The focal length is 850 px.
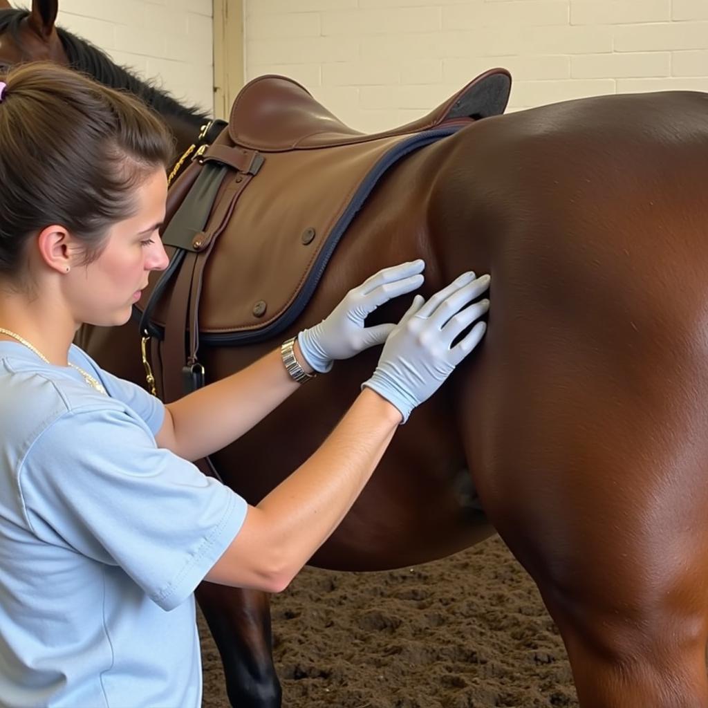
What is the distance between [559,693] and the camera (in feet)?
6.72

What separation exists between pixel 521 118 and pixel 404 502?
546mm

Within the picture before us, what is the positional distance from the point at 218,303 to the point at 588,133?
2.25ft

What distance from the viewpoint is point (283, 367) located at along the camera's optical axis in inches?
47.8

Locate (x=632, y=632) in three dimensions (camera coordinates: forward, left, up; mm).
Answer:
(890, -292, -292)

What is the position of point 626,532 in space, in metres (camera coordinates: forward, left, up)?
(0.88, -0.28, -0.18)

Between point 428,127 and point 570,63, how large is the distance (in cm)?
333

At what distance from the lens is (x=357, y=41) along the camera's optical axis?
15.4 feet

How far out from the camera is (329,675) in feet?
7.11

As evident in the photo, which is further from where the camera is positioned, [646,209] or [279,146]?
[279,146]

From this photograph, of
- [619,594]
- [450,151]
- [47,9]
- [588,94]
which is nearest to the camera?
[619,594]

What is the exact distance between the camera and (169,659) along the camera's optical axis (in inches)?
38.5

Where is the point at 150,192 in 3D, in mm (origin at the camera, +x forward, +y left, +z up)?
(935, 225, 178)

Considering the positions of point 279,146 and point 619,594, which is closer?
point 619,594

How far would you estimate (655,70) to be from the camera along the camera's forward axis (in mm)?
4160

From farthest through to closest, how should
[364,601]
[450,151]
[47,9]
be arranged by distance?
[364,601] → [47,9] → [450,151]

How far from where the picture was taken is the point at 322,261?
48.4 inches

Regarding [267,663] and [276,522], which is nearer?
[276,522]

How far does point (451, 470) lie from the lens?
3.69 feet

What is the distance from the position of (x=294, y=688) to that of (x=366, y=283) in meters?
1.36

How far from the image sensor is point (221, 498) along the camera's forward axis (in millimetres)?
873

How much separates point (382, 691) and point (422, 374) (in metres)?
1.35

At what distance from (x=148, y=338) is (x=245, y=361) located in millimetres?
249
